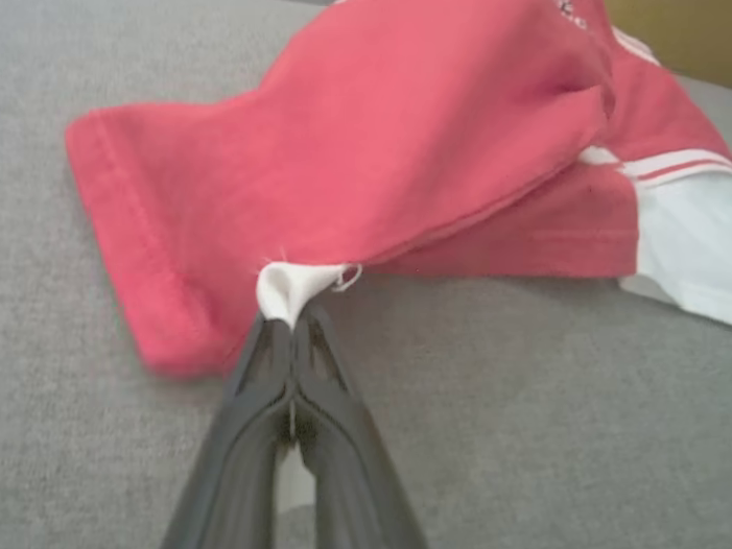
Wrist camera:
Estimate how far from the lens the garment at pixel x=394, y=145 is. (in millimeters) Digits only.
151
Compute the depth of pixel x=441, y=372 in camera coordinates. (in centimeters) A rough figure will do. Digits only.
17
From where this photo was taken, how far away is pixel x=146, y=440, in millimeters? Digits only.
122
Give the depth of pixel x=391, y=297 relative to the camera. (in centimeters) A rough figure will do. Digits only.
18
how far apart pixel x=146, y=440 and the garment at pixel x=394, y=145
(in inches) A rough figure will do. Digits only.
4
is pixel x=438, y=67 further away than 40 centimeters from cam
No
